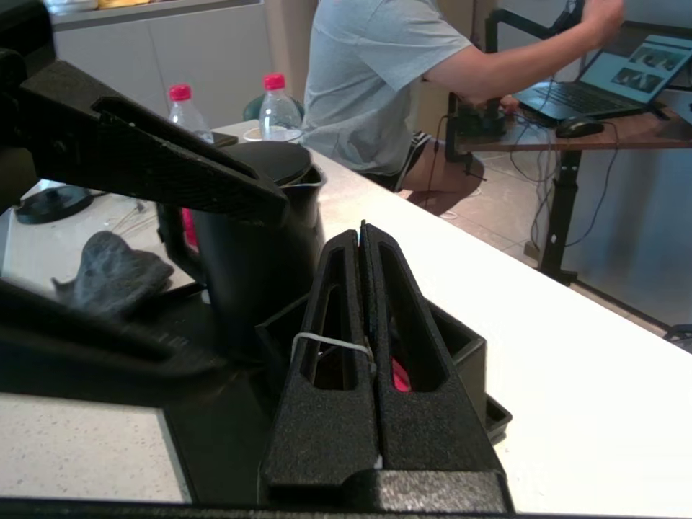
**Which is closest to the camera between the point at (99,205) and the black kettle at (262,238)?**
black kettle at (262,238)

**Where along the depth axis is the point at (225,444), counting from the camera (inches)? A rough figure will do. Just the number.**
15

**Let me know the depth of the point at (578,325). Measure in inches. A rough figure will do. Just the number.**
19

